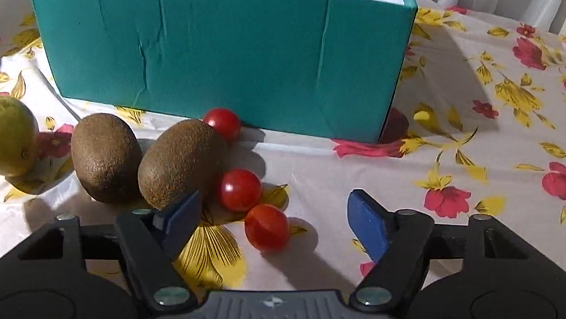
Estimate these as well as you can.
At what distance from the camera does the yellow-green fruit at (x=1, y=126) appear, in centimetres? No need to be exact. 18 centimetres
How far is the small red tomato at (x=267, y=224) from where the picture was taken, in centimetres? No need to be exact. 17 centimetres
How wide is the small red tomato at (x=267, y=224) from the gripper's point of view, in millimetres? 24 millimetres
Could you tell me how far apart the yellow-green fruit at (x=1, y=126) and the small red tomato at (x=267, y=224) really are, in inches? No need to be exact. 7 inches
